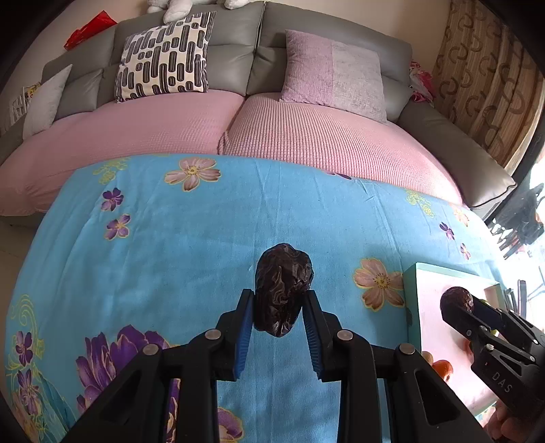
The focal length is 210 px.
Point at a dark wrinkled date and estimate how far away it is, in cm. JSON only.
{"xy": [280, 290], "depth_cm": 11.2}
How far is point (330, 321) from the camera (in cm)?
9.2
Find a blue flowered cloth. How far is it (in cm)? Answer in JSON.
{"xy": [170, 256], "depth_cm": 21.4}
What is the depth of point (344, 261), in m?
0.251
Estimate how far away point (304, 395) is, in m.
0.152
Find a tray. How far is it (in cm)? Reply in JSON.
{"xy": [433, 327], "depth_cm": 20.4}
